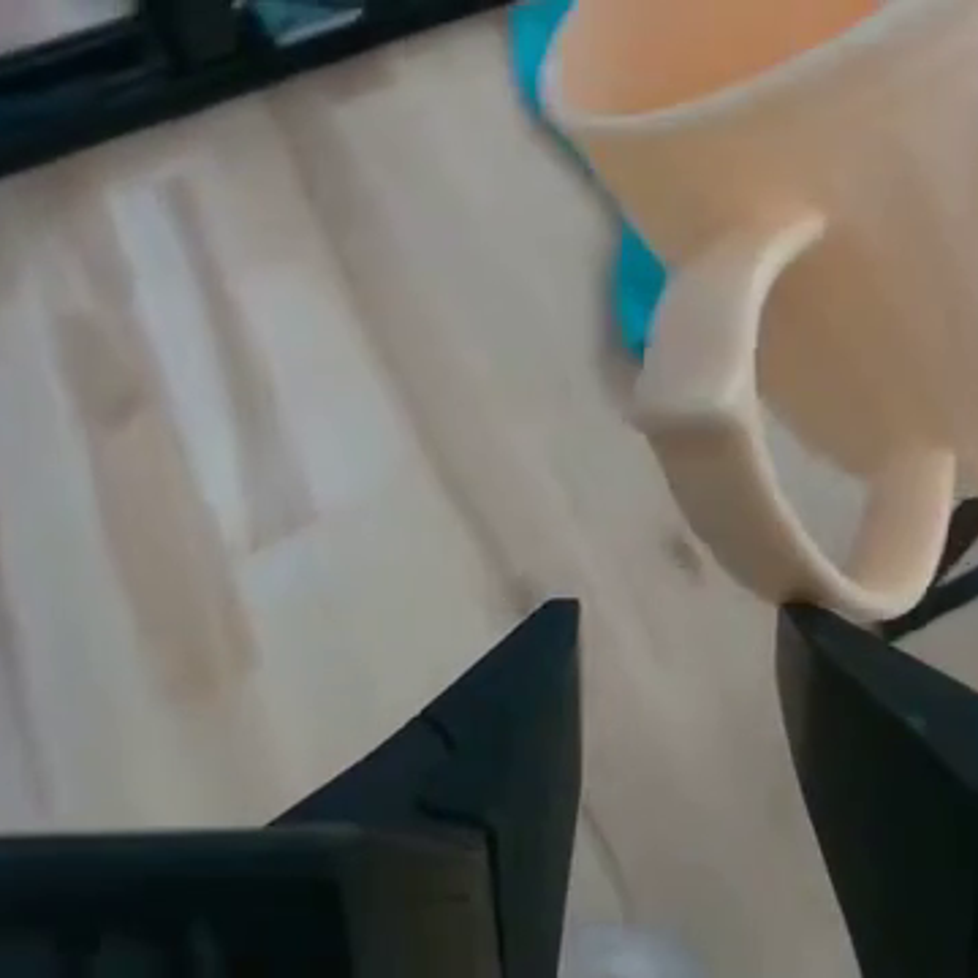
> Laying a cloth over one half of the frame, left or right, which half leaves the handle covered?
Right
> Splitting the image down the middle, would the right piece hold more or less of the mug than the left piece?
More
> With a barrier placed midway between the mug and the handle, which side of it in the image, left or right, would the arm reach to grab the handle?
Left
